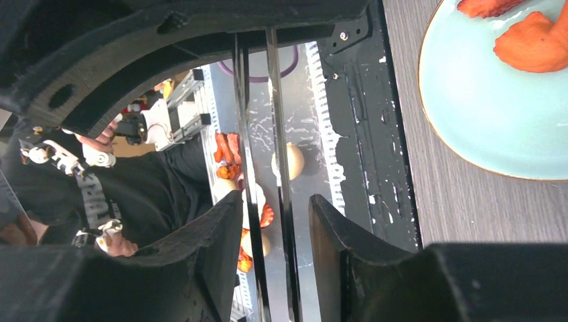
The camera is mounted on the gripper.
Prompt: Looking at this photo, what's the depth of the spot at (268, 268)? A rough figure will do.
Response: Approx. 62 centimeters.

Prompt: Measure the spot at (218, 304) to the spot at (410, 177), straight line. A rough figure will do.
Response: Approx. 31 centimeters.

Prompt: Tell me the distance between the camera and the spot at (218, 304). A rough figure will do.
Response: Approx. 9 centimeters.

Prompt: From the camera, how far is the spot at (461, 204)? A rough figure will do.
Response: Approx. 30 centimeters.

